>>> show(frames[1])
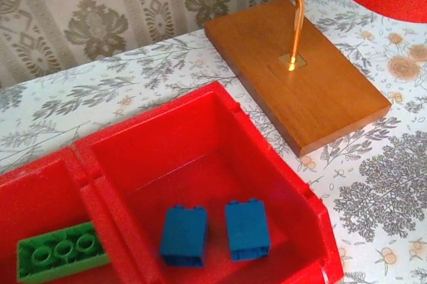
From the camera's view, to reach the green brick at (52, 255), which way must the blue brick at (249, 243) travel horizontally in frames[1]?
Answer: left
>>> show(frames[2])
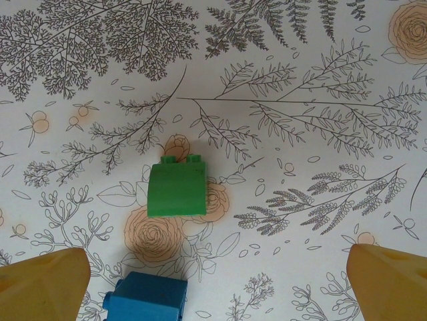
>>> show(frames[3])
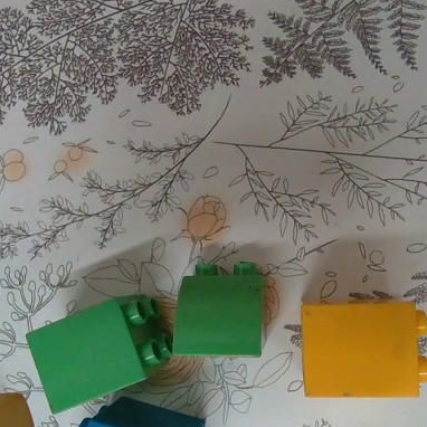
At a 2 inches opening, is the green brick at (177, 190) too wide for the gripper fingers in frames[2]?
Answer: nope
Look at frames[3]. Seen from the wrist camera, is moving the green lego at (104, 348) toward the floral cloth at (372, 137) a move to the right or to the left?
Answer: right
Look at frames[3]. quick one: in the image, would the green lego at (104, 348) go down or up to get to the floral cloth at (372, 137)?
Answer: up
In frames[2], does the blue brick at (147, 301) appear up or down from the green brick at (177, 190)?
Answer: down
